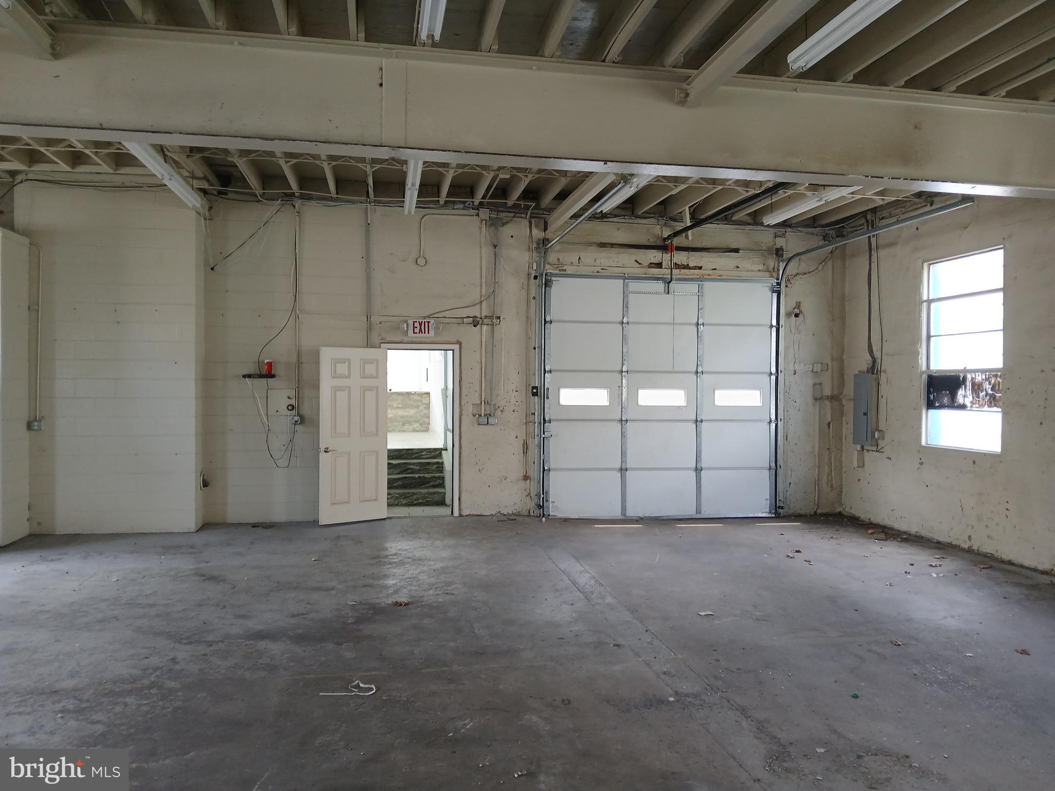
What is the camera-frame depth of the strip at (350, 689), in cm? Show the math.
Edge pixels: (319, 692), (375, 692)
True span parallel to the image plane ≈ 29.4 cm
Span in pixels = 375 - 319 = 56 px
Focal length ≈ 790 px
Depth = focal length · true span / span in pixels = 790 · 29.4 / 56 = 414.8 cm
